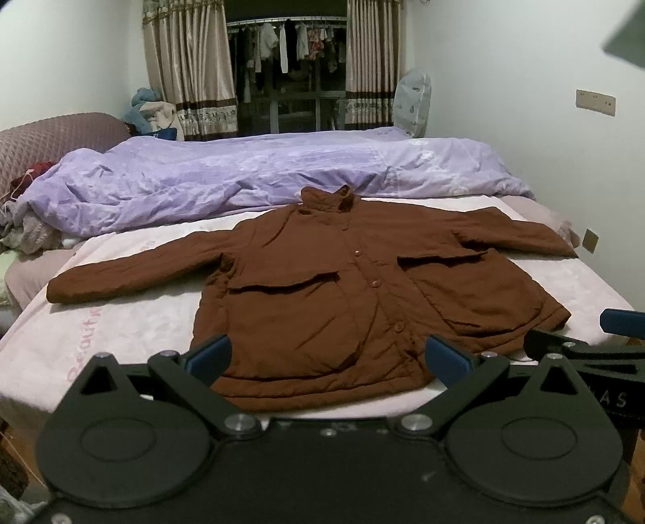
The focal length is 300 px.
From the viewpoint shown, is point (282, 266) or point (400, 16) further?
point (400, 16)

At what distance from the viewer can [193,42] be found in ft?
6.354

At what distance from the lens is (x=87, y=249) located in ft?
2.200

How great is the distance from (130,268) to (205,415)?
1.987 ft

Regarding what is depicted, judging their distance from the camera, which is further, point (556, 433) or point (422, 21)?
point (422, 21)

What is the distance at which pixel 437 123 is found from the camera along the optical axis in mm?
2332

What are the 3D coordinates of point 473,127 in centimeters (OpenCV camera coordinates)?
(102.7, -96.2, 184.0)

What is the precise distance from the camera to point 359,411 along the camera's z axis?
311 millimetres

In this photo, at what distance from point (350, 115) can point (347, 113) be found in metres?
0.031

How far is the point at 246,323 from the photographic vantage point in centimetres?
41.8

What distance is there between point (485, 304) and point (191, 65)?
2826mm

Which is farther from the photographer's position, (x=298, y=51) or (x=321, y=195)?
(x=298, y=51)

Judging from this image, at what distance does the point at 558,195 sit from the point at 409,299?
1380 mm

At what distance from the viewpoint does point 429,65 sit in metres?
2.185

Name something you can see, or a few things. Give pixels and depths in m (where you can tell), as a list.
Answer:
- brown buttoned jacket (323, 290): 0.480 m
- pink bed sheet (121, 323): 0.416 m
- crumpled purple duvet (250, 177): 0.872 m
- white wall (544, 121): 1.188 m
- padded headboard (53, 137)

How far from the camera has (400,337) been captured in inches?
15.17

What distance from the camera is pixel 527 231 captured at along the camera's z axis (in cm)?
64.4

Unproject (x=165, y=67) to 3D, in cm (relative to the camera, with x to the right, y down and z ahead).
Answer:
(-153.8, -182.1, 208.4)
